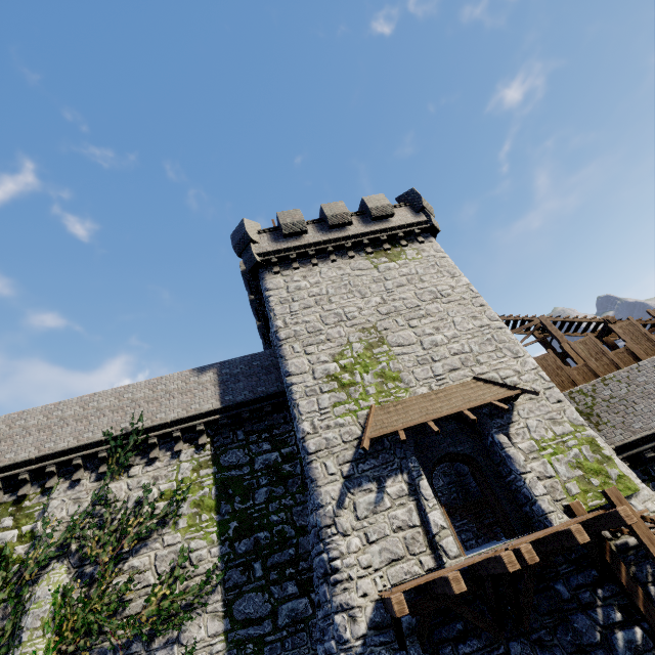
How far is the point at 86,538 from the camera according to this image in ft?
38.7

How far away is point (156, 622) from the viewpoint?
10.4 m

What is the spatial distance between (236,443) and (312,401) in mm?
4599

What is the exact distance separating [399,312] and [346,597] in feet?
33.8

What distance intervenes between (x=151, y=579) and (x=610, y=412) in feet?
60.7

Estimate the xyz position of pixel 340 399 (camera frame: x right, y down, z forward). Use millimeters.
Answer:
(475, 2682, 12172)

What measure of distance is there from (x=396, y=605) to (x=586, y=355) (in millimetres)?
14511

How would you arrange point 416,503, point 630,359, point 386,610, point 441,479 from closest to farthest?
point 386,610, point 416,503, point 630,359, point 441,479

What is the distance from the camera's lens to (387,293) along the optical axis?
15562mm

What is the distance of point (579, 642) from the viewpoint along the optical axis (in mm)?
8227

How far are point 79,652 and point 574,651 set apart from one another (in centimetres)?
1421

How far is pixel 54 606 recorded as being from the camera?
34.7 feet

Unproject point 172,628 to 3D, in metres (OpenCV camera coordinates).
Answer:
(-4.87, 9.48, 10.30)

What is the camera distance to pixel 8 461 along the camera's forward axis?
1349 cm

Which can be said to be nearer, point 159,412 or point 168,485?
point 168,485

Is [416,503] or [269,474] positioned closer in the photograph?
[416,503]

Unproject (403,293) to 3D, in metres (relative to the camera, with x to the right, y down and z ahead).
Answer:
(3.62, -1.63, 15.54)

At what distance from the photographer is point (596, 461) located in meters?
10.6

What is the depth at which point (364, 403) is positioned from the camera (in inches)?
474

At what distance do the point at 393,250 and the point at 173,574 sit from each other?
16.6 metres

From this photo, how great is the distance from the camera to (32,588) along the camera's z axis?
443 inches

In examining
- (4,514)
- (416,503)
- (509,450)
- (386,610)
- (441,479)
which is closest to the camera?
(386,610)

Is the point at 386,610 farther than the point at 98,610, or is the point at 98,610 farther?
the point at 98,610
